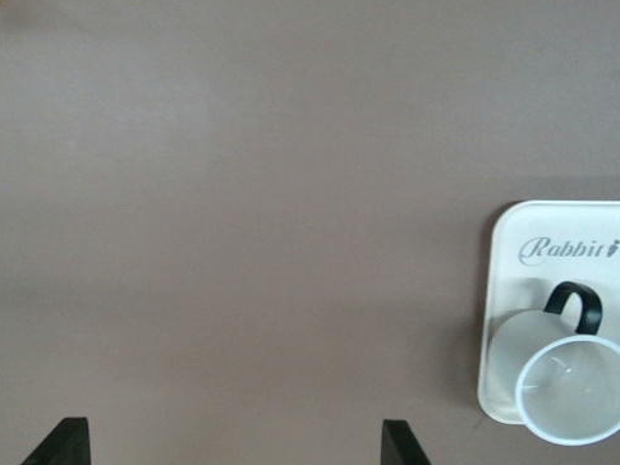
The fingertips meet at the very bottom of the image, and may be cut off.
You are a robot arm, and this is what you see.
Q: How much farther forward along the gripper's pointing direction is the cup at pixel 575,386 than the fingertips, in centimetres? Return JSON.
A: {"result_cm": 28.9}
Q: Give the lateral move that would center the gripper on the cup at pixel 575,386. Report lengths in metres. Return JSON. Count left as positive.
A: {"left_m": -0.299}
